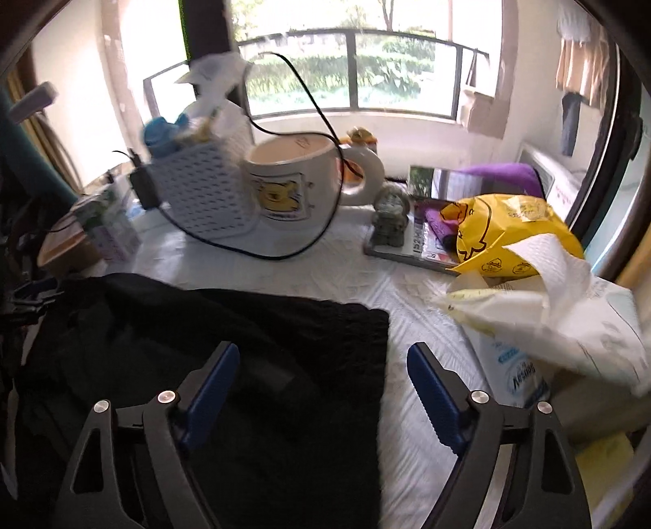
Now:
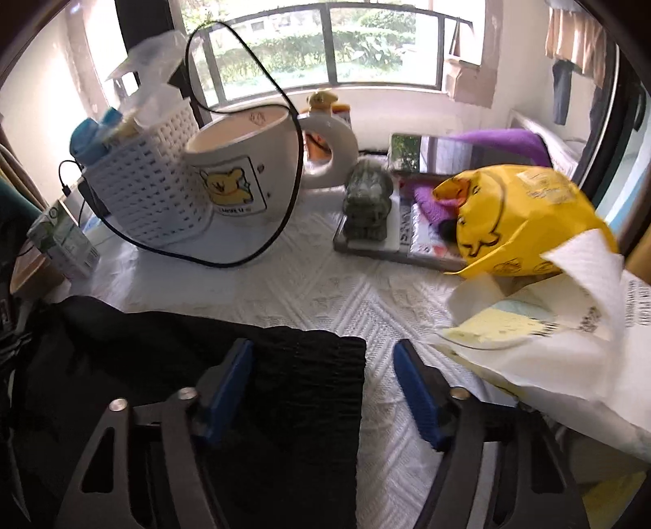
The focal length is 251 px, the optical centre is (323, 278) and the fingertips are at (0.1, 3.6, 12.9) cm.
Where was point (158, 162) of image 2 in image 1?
[224, 166]
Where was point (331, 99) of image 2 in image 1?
[366, 135]
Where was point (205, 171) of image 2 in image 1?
[263, 180]
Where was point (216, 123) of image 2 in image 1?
[269, 142]
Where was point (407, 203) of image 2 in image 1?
[420, 222]
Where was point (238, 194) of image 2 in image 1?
[288, 203]
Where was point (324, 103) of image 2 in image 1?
[362, 138]
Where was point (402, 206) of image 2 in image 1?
[416, 223]
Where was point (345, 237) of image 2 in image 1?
[372, 243]
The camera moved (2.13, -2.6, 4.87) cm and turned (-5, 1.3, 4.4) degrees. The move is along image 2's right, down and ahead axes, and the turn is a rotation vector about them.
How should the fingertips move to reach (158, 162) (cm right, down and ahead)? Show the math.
In image 1: (224, 166)
Lens distortion: too large to triangulate
Estimated depth ≈ 14.8 cm
Right of the camera ≈ -12.8 cm
Down from the camera ≈ -9.1 cm
Offset = (right, down, depth) - fingertips = (-12.8, -9.1, 14.8) - (0.1, 3.6, 12.9) = (-12.9, -12.7, 1.9) cm
Between the fingers? no
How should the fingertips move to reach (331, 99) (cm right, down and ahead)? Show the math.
In image 1: (366, 135)
Lens distortion: too large to triangulate
Estimated depth ≈ 16.0 cm
Right of the camera ≈ 0.7 cm
Down from the camera ≈ -14.1 cm
Offset = (right, down, depth) - fingertips = (0.7, -14.1, 16.0) - (0.1, 3.6, 12.9) = (0.6, -17.7, 3.1) cm
Between the fingers? no
